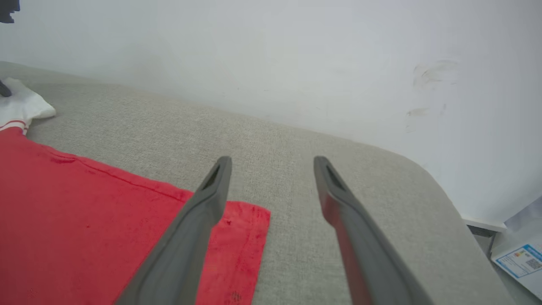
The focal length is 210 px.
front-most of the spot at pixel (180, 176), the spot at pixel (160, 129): the spot at pixel (180, 176)
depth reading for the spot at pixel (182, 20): 44.9cm
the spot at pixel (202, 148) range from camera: 25.7cm
